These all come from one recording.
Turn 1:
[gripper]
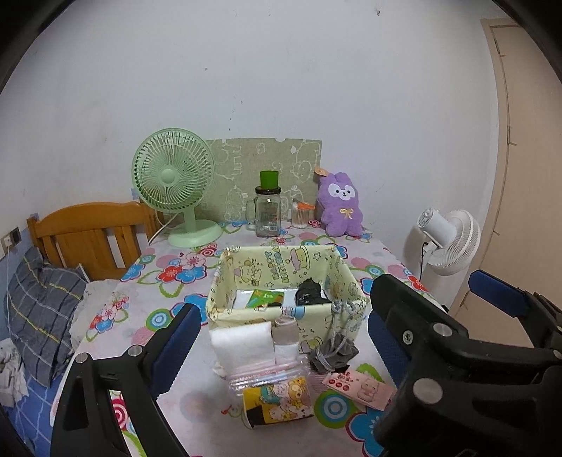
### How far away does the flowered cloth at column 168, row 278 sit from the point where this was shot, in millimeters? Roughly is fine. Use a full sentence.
The camera is separated from the flowered cloth at column 168, row 278 by 435 millimeters.

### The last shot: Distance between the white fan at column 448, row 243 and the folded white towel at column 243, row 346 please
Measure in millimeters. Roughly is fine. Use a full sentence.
Between the white fan at column 448, row 243 and the folded white towel at column 243, row 346, the distance is 824 millimeters.

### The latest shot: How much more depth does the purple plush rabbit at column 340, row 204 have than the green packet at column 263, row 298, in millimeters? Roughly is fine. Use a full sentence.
Relative to the camera, the purple plush rabbit at column 340, row 204 is deeper than the green packet at column 263, row 298 by 285 millimeters.

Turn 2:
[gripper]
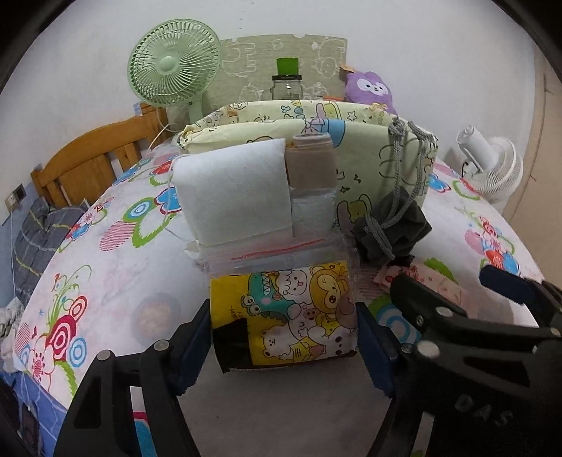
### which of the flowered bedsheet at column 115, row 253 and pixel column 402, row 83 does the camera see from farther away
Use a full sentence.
In this photo, of the flowered bedsheet at column 115, row 253 and pixel column 402, row 83, the more distant one is pixel column 402, row 83.

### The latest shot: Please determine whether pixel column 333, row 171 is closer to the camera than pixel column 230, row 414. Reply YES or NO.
NO

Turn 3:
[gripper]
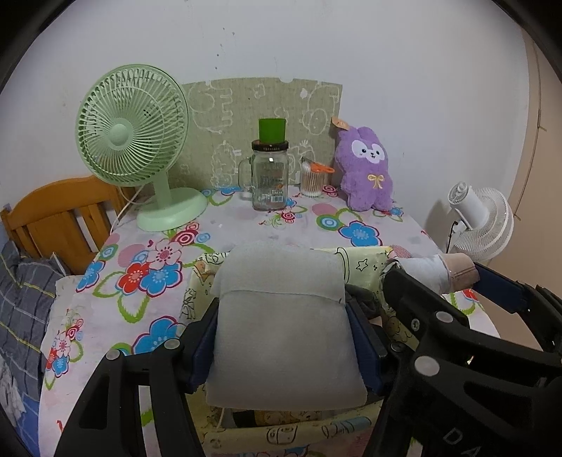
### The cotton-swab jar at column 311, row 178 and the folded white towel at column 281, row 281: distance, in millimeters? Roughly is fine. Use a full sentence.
A string stretched from the cotton-swab jar at column 311, row 178 to the folded white towel at column 281, row 281 would measure 416 millimeters.

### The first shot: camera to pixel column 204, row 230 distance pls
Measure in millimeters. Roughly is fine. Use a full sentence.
The image puts pixel column 204, row 230 at a depth of 609 millimeters.

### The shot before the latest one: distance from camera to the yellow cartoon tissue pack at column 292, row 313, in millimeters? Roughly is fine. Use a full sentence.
Measured from the camera, the yellow cartoon tissue pack at column 292, row 313 is 97 millimeters away.

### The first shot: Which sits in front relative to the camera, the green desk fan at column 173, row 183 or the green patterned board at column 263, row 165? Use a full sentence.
When the green desk fan at column 173, row 183 and the green patterned board at column 263, row 165 are compared by distance to the camera, the closer is the green desk fan.

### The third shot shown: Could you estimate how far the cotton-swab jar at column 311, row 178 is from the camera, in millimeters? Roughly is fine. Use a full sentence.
As far as I can tell, the cotton-swab jar at column 311, row 178 is 477 millimeters from the camera.

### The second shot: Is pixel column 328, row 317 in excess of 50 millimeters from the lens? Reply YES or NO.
YES

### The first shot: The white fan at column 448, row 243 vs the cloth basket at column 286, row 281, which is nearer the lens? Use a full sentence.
In the depth comparison of the white fan at column 448, row 243 and the cloth basket at column 286, row 281, the closer one is the cloth basket.

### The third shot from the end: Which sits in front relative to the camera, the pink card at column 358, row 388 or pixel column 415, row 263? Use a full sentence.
In the comparison between the pink card at column 358, row 388 and pixel column 415, row 263, the closer to the camera is the pink card at column 358, row 388.

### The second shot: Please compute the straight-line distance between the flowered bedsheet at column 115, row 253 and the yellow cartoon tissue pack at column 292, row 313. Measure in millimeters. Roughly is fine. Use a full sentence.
The yellow cartoon tissue pack at column 292, row 313 lies at a distance from the flowered bedsheet at column 115, row 253 of about 207 millimeters.

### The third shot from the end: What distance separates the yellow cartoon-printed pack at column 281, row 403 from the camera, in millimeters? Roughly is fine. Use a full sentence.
The distance from the camera to the yellow cartoon-printed pack at column 281, row 403 is 188 millimeters.

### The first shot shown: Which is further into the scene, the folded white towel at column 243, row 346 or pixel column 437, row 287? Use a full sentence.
Of the folded white towel at column 243, row 346 and pixel column 437, row 287, the one farther from the camera is pixel column 437, row 287.

